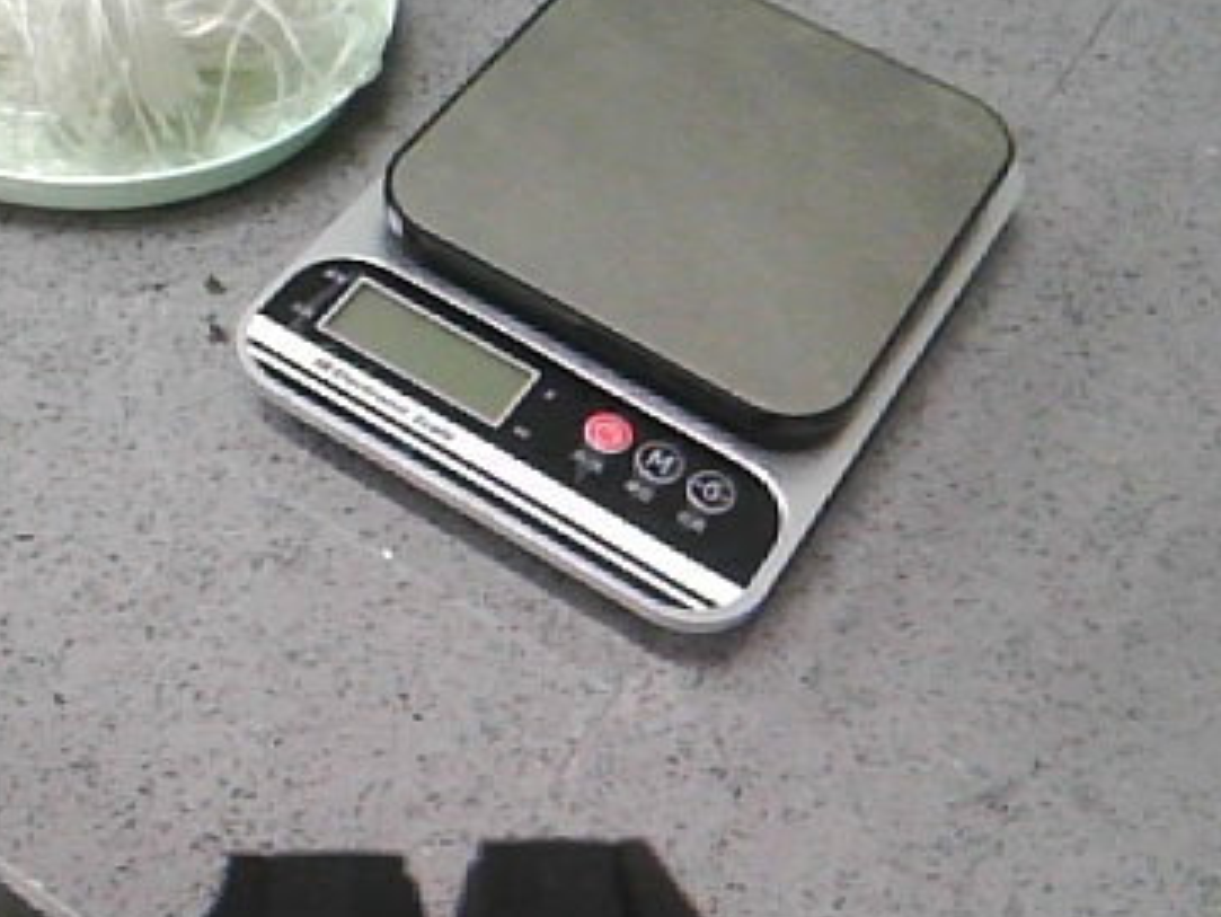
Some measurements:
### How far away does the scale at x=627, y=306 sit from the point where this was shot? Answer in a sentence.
The range from the camera to the scale at x=627, y=306 is 415 millimeters.

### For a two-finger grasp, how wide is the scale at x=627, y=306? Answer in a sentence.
The width of the scale at x=627, y=306 is 140 millimeters.

